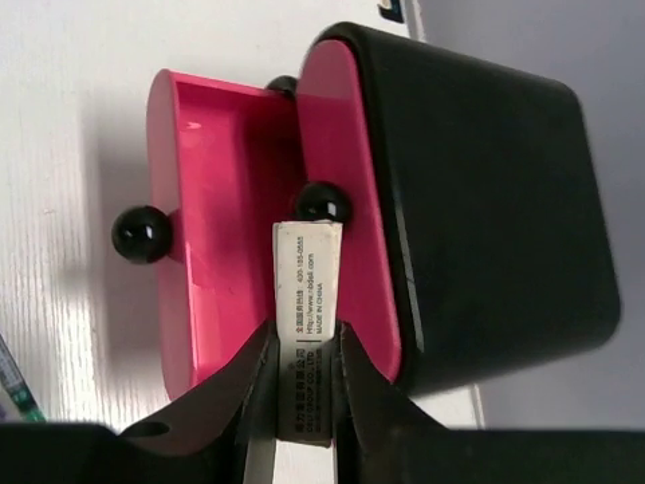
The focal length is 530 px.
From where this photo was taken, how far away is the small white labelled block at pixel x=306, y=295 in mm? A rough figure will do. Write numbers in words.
One hundred twenty-seven millimetres
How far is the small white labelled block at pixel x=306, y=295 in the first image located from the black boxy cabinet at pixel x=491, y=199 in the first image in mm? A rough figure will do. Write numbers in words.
One hundred eighty-five millimetres
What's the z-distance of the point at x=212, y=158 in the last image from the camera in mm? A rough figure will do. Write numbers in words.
Three hundred twenty-two millimetres
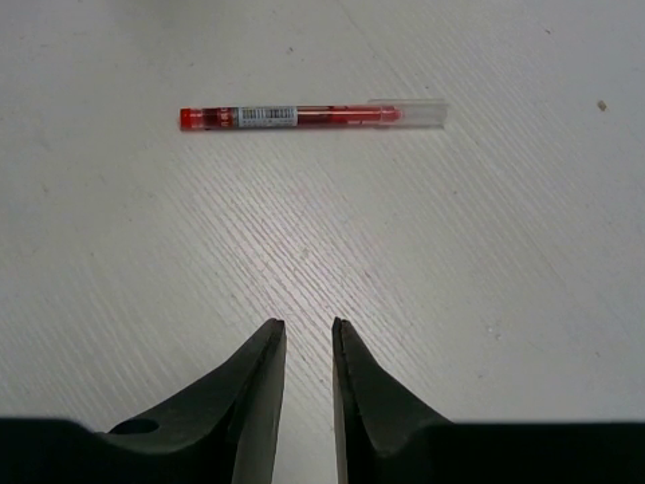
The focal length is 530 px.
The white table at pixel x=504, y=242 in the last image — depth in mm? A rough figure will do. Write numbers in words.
Two hundred eighty-two millimetres
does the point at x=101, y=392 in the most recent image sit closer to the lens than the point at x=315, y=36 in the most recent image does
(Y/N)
Y
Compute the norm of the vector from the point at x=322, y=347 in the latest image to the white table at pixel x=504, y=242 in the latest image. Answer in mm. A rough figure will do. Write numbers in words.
One hundred fifteen millimetres
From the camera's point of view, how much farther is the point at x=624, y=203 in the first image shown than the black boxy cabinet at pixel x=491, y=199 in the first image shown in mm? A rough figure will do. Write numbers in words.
One hundred twenty-six millimetres
